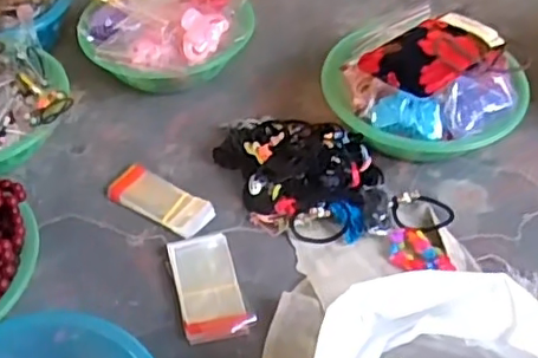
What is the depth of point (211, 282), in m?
0.73
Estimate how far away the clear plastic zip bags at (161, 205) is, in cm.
81.8
